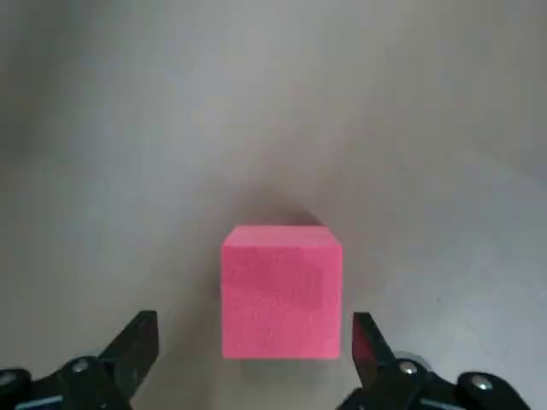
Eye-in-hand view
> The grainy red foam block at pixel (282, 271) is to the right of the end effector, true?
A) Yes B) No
A) Yes
